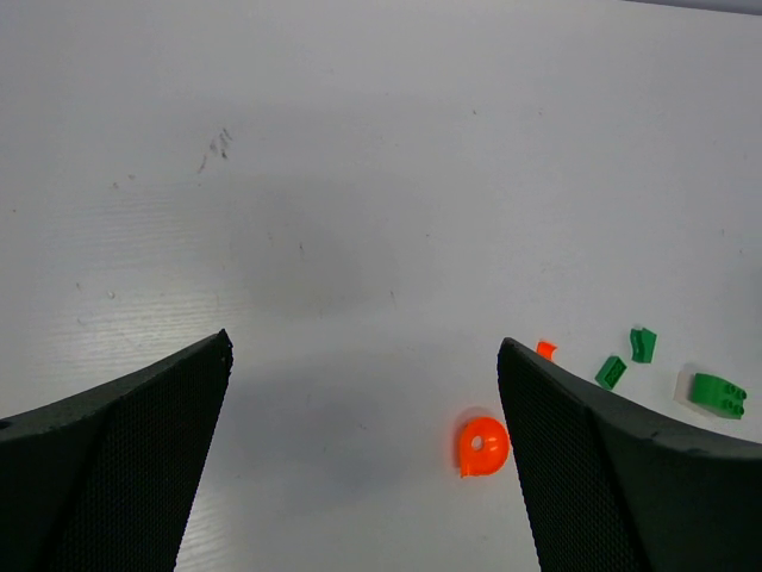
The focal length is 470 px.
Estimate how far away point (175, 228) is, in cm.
35.1
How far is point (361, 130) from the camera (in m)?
0.415
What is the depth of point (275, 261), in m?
0.373
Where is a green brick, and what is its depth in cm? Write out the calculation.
Location: (712, 393)
Opposite edges: (710, 411), (726, 381)
Span in pixels = √((726 − 710)² + (411 − 381)²) = 34 px
Real span ≈ 3.5 cm
Distance from the camera = focal length × real span ÷ span in pixels = 470 × 3.5 ÷ 34 = 48.4 cm
